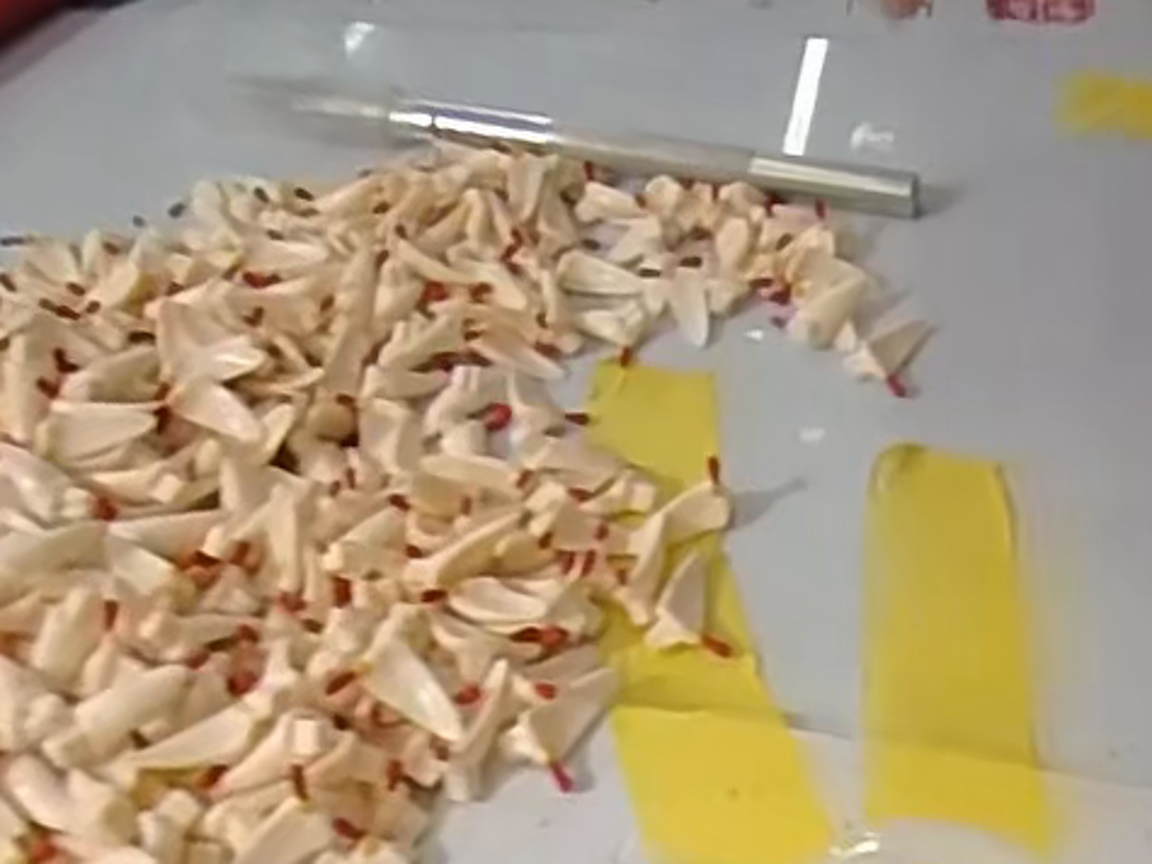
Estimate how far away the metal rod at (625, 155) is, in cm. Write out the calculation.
Opposite edges: (393, 108), (920, 198)
Real size ~ 9.8 cm
Size in pixels = sqrt((920 - 393)**2 + (198 - 108)**2) = 535 px
Focal length ~ 1430 px
Depth = focal length * real size / size in pixels = 1430 * 9.8 / 535 = 26.2 cm
